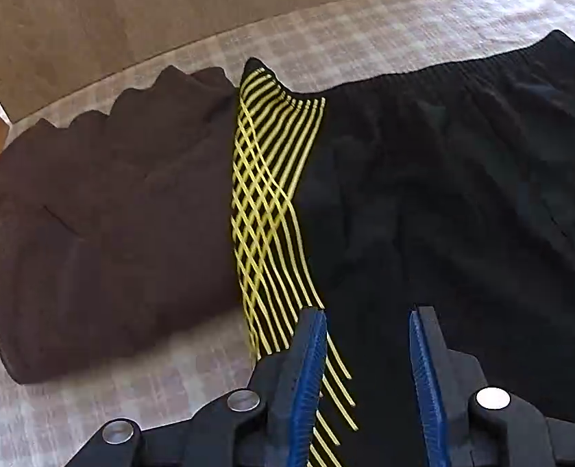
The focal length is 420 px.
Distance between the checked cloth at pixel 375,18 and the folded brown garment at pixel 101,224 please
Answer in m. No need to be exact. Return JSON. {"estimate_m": 0.32}
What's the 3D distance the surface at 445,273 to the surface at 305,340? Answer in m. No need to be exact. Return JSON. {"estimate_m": 0.17}
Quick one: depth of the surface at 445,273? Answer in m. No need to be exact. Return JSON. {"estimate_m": 0.24}
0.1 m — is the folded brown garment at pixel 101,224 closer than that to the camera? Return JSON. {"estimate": false}
